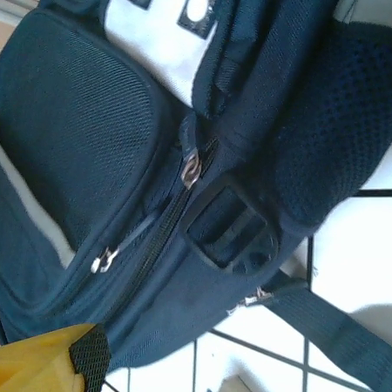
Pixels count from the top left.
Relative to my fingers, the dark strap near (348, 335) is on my right.
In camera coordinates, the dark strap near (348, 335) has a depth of 6.7 in.
